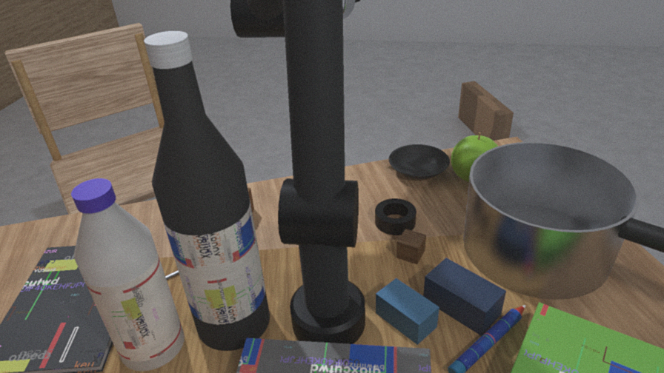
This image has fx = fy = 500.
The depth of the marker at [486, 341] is 0.477 m.
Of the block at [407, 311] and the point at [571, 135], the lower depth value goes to the block at [407, 311].
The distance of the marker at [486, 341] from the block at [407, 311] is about 0.079 m.
